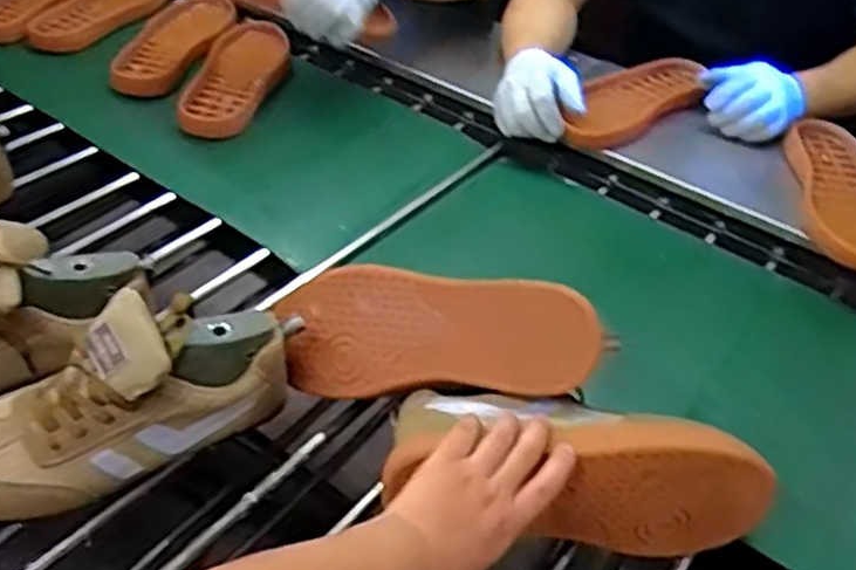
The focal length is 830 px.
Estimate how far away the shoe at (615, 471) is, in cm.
61.6
